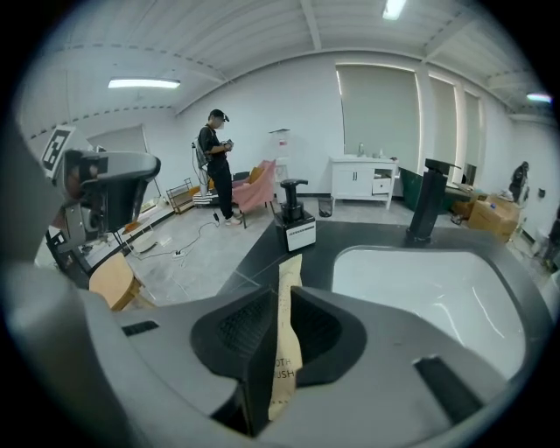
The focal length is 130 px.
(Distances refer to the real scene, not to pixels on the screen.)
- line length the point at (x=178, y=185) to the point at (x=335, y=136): 417 centimeters
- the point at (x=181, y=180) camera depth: 327 centimeters
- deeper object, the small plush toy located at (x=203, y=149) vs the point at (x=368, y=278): not in view
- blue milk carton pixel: no blue milk carton in view
